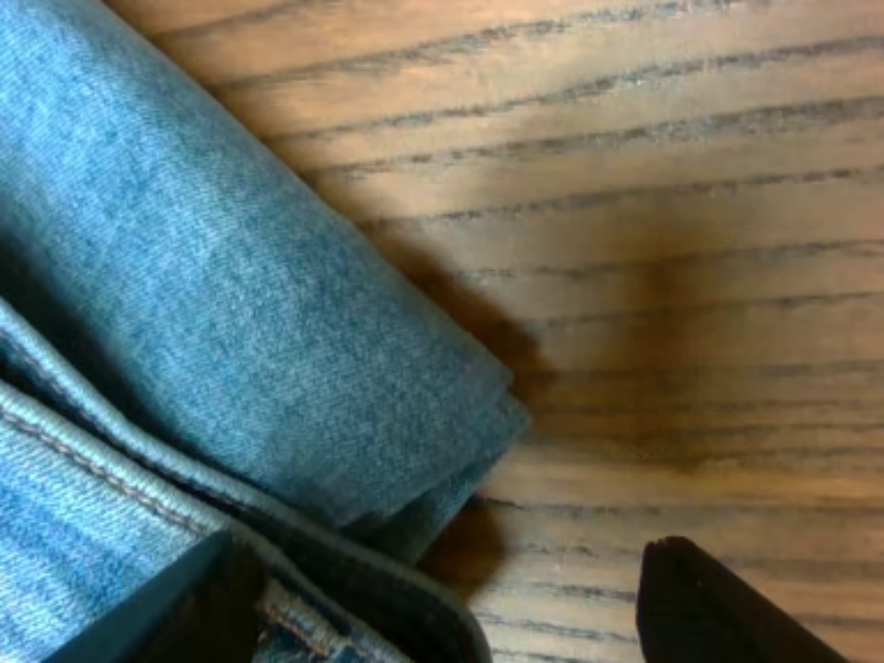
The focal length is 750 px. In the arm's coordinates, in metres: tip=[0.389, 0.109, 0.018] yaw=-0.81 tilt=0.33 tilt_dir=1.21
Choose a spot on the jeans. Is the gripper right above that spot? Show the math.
Jeans: at (81, 360)
Going straight down, the gripper lands at: (465, 510)
Error right in the picture: about -0.063 m
Error up in the picture: about 0.020 m
Picture right, in the arm's axes = (cos(yaw), sin(yaw)) = (cos(-0.81), sin(-0.81)) = (0.689, -0.724)
Picture up, in the arm's axes = (-sin(yaw), cos(yaw)) = (0.724, 0.689)
Move = error right * picture right + error up * picture up = -0.063 * (0.689, -0.724) + 0.020 * (0.724, 0.689) = (-0.029, 0.059) m
New position = tip + move = (0.389, 0.109) + (-0.029, 0.059) = (0.360, 0.168) m
Distance to move = sqrt((-0.029)^2 + 0.059^2) = 0.066 m
Lined up (within 0.02 m)? 0.066 >= 0.02, so no
